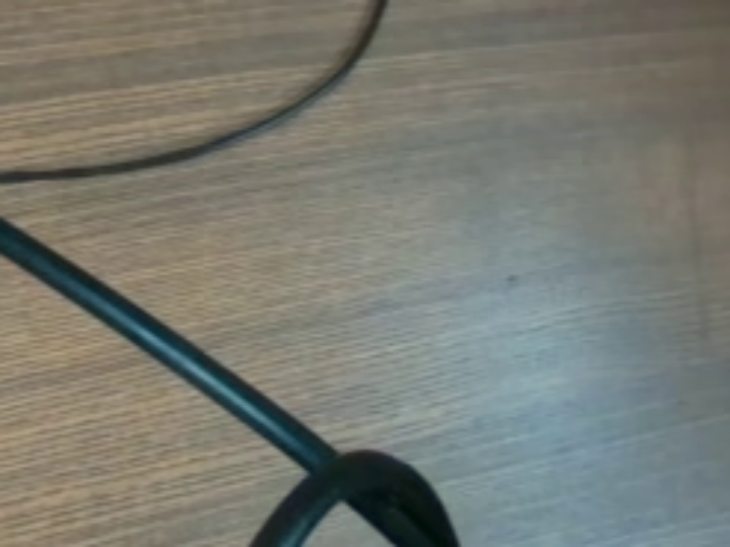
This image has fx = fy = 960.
Q: How far does the camera sit from the surface at (x=116, y=338), in inches?
A: 13.4 inches
Q: The surface at (x=521, y=232) — depth, in inches?
A: 16.4 inches
Q: If you measured straight from the surface at (x=521, y=232) to the surface at (x=208, y=69) with a ruler, what would you get, in inches?
A: 5.8 inches
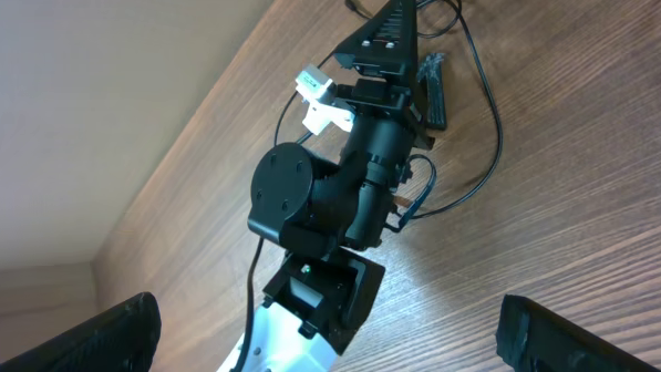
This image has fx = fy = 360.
Q: How far does the camera sit from the surface at (x=637, y=19), in inches?
A: 10.6 inches
Q: The surface at (x=143, y=289) — depth, in inches?
A: 32.0 inches
Q: If you measured straight from the surface at (x=267, y=147) to the surface at (x=637, y=19) with a ruler, what would you get, in inches?
A: 17.3 inches
